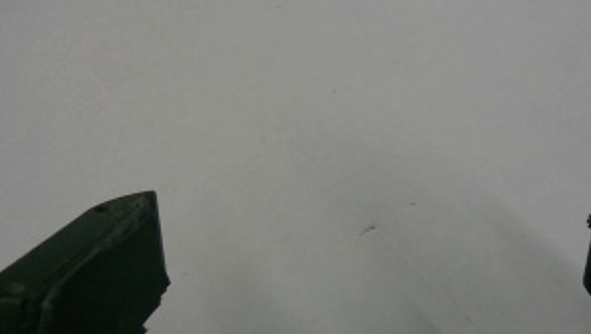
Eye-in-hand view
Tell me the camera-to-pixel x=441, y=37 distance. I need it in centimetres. 20.3 cm
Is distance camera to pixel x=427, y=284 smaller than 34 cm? yes
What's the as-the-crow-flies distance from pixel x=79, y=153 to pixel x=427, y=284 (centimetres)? 14.3 cm
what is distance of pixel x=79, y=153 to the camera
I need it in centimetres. 18.3 cm
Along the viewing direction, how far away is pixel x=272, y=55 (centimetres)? 20.6 cm
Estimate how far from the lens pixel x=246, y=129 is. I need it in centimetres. 18.1 cm
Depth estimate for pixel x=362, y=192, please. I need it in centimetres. 15.9 cm
